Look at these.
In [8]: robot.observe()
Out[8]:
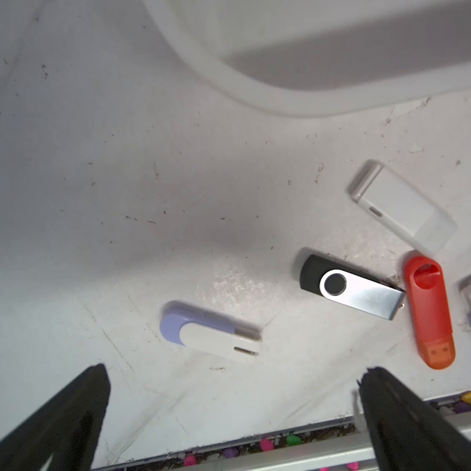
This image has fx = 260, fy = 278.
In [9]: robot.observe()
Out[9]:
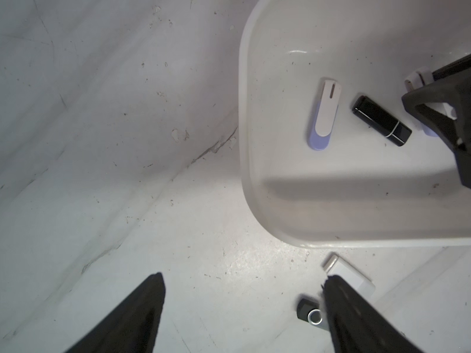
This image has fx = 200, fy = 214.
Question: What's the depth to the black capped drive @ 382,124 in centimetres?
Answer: 18.1 cm.

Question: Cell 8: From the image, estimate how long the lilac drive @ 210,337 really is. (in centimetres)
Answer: 6.0 cm.

